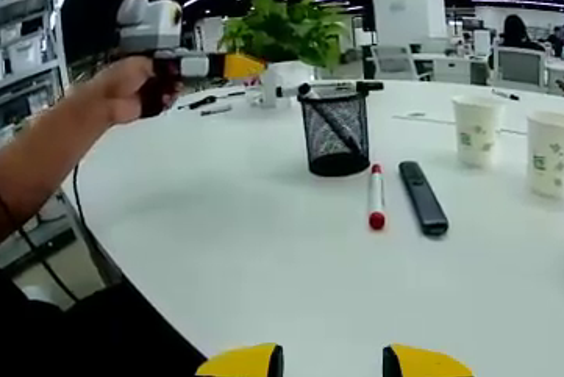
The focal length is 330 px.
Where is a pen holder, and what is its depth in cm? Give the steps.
Pixel: (336, 133)
Opposite edges: (306, 137), (368, 133)
Apparent span = √((368 - 306)² + (137 - 133)²) = 62 px
Actual span ≈ 7.6 cm
Distance = focal length × actual span / apparent span = 330 × 7.6 / 62 = 40.5 cm
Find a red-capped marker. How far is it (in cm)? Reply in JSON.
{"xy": [378, 219], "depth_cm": 28.2}
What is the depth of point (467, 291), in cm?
20.3
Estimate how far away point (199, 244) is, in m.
0.292
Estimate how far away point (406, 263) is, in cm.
23.9
